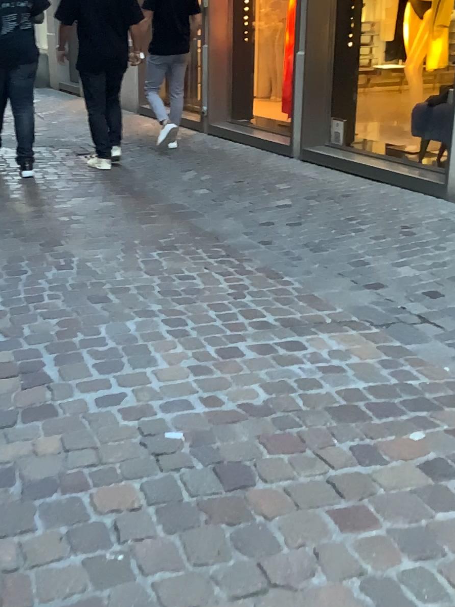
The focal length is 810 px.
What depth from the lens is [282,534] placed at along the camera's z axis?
197cm

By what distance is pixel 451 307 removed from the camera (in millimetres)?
3599

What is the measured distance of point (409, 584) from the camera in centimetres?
183

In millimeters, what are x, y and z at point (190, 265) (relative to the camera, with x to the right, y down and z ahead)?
(-181, -188, 4055)

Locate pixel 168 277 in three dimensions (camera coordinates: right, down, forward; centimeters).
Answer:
(-28, -12, 386)

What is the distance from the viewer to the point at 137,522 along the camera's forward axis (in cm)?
199

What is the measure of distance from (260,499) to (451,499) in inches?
19.2

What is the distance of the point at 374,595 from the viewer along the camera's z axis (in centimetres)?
179

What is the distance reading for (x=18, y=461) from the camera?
2.25 meters

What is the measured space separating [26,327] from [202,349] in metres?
0.74

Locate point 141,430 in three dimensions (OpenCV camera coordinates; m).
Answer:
(-0.25, 0.37, 2.41)

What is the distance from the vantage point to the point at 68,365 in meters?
2.86

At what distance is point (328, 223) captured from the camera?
4912 mm

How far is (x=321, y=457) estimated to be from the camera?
2306mm
